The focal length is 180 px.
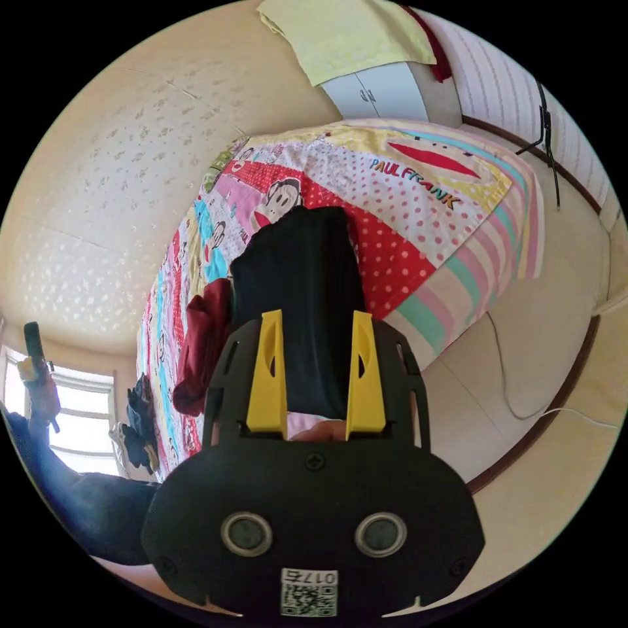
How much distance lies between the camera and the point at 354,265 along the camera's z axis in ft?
0.627

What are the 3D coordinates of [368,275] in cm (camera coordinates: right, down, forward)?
(5.8, -4.9, 19.0)

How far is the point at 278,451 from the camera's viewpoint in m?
0.047

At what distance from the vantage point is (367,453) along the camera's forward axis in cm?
4.6

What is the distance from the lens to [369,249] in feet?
0.632

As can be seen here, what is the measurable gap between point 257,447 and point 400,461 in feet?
0.146

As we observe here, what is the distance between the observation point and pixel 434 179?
6.04 inches

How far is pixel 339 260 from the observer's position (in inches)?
7.35

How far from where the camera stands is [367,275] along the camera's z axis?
7.52 inches

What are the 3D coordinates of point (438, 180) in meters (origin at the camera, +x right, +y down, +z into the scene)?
(0.148, -0.168, 0.151)

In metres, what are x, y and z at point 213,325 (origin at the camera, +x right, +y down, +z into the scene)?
(-0.174, 0.008, 0.286)

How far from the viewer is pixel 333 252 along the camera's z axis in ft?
0.613

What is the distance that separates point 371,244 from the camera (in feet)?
0.633
